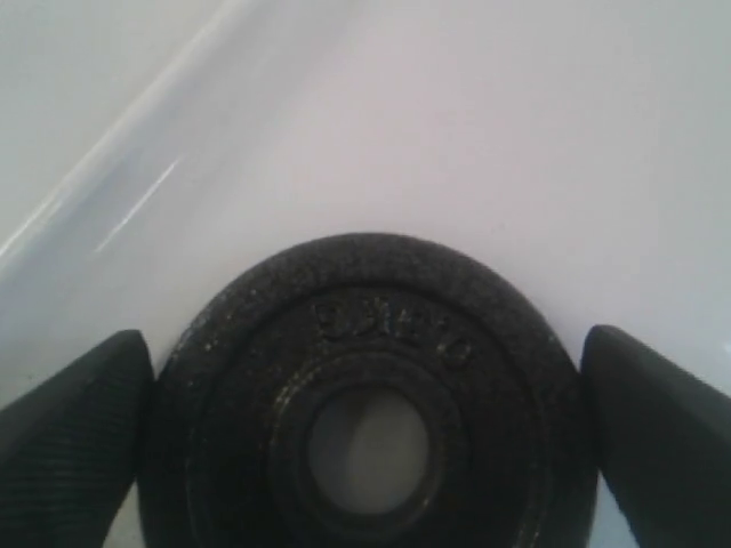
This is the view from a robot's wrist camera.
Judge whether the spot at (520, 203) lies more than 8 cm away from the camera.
Yes.
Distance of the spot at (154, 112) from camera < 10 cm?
No.
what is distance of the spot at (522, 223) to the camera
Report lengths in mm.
Looks like 151 mm.
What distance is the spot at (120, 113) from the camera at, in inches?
The spot at (120, 113) sits about 6.1 in away.
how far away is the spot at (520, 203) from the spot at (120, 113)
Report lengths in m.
About 0.111 m, straight-line.
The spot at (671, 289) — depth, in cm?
It's roughly 15.1 cm from the lens.
